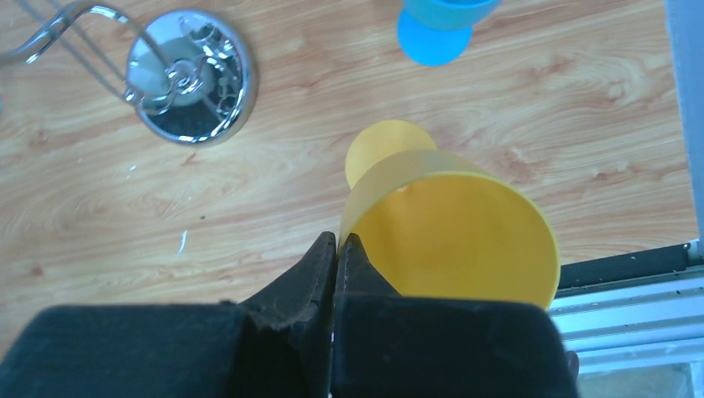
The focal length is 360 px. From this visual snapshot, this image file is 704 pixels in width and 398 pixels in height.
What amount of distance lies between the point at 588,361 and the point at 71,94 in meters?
0.662

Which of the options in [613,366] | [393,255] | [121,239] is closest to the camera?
[393,255]

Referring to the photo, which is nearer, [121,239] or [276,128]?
[276,128]

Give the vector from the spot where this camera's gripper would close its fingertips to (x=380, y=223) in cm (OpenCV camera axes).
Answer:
(2.3, -0.4, 4.0)

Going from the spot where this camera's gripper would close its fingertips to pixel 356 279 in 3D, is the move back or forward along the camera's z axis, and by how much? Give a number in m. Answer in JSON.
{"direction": "back", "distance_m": 0.058}

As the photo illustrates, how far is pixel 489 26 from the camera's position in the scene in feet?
1.162

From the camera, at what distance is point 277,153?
0.397 meters

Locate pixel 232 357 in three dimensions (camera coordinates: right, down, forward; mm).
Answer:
(-12, 16, 36)

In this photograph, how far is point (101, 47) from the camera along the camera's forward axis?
1.334ft

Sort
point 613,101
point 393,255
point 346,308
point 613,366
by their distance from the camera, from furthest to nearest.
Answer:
point 613,366 → point 613,101 → point 393,255 → point 346,308

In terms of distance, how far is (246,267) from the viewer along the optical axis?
419 mm

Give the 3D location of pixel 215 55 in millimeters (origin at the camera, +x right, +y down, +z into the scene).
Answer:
(-139, -148, 371)

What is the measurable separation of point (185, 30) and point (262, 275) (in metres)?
0.281

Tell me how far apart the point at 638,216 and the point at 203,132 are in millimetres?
462

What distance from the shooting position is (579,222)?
0.367 m

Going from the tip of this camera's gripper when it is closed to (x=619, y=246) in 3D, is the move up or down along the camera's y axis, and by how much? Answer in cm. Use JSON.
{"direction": "down", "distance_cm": 3.4}

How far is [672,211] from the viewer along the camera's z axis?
1.165 feet

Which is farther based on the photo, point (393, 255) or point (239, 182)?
point (239, 182)

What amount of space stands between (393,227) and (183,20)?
0.337 metres

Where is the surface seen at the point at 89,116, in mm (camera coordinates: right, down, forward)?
(-308, -96, 419)

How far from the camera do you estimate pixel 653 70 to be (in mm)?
341

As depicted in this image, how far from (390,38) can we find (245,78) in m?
0.157

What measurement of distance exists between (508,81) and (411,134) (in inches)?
6.53

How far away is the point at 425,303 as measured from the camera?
0.111 feet

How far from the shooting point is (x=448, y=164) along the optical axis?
13.4 centimetres

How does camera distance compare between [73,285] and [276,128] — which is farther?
[73,285]

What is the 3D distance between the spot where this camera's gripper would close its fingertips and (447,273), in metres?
0.065
